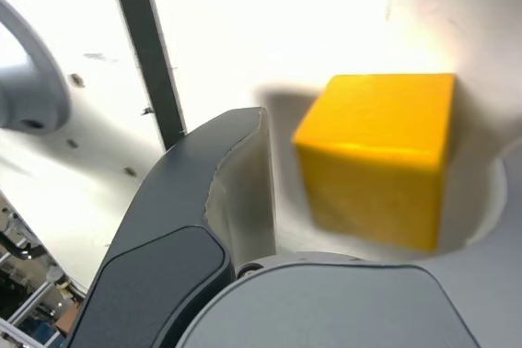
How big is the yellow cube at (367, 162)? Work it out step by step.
Actual size ≈ 5.4 cm
Opposite edges: (360, 236), (377, 74)
Apparent size = sqrt((377 - 360)^2 + (236 - 74)^2) = 163 px
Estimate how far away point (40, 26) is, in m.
0.187
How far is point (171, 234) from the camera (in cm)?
7.3
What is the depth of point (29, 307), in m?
3.223
